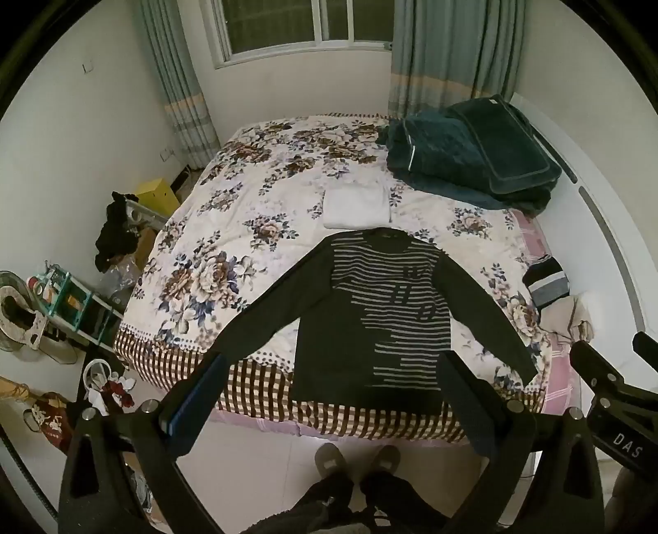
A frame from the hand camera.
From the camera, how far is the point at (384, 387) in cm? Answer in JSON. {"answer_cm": 63.3}
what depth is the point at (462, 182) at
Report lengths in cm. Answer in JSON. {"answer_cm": 99.9}
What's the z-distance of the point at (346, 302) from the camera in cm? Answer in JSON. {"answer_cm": 76.5}
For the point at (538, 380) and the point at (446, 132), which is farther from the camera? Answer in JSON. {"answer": "point at (446, 132)"}
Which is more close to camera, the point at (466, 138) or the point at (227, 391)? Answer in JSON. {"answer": "point at (227, 391)"}
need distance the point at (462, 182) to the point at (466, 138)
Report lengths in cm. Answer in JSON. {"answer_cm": 24.7}
